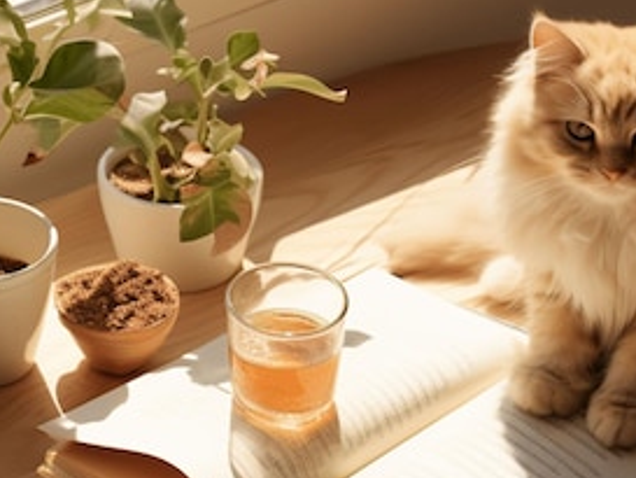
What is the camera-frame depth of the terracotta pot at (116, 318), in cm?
128.9
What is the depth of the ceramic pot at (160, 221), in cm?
136.8
